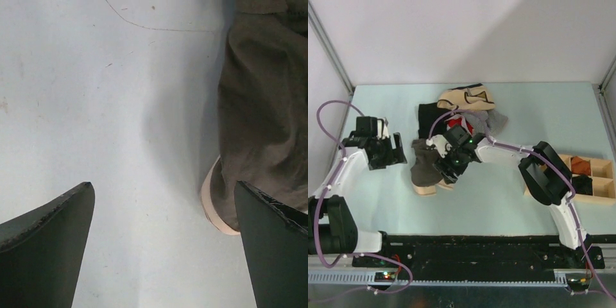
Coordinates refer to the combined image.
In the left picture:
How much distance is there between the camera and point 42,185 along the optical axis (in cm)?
23.0

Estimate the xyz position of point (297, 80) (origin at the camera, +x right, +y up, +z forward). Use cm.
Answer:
(10.1, 5.2, 19.0)

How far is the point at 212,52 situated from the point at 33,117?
0.472 feet

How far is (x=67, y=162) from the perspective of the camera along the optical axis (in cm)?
22.5

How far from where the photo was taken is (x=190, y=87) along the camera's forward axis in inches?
8.61

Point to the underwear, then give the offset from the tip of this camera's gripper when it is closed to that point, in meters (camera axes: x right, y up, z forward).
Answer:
[303, 96], offset (0.105, 0.062, 0.049)

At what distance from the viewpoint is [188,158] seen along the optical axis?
242 millimetres

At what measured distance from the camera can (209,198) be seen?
0.240 m

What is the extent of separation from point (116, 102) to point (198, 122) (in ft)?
0.226

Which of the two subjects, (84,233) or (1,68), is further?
(1,68)

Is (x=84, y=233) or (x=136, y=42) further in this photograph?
(x=136, y=42)

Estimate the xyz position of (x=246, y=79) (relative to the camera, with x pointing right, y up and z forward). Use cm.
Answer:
(6.5, 5.3, 19.2)

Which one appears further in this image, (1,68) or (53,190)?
(53,190)

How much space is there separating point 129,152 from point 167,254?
0.392 ft

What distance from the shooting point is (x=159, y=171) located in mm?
242

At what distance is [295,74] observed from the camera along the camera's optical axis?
0.187 meters

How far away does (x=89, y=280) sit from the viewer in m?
0.275
